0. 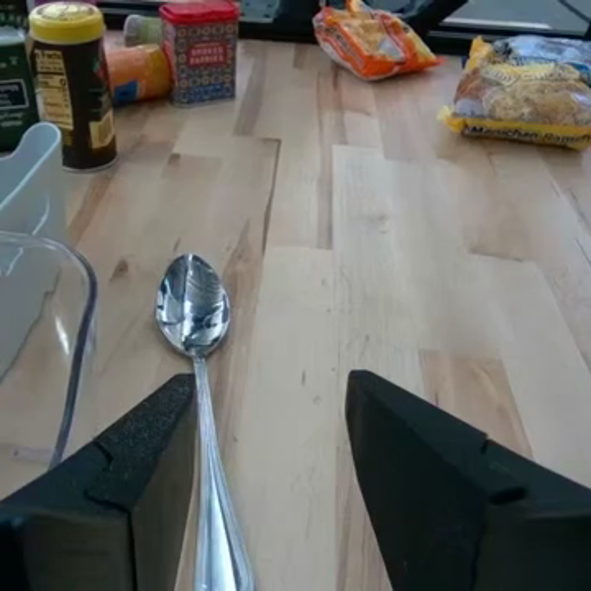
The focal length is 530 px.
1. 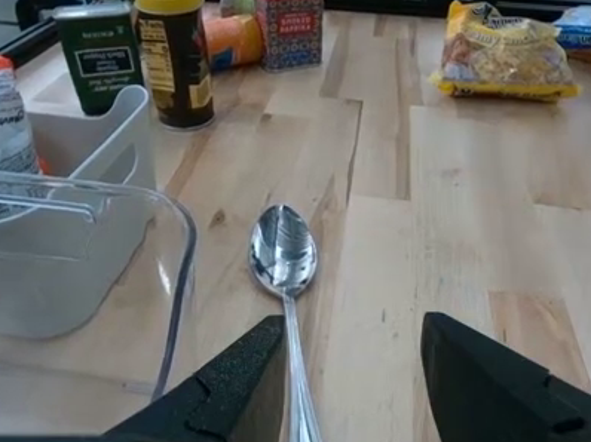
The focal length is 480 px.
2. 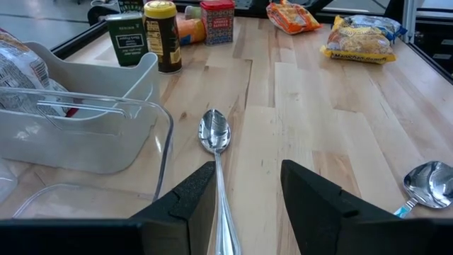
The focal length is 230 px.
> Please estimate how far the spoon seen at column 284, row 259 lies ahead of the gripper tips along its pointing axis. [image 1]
156 mm.
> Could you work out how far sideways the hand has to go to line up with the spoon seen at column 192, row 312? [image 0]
Left: 27 mm.
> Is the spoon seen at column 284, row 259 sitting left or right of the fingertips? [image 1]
Left.
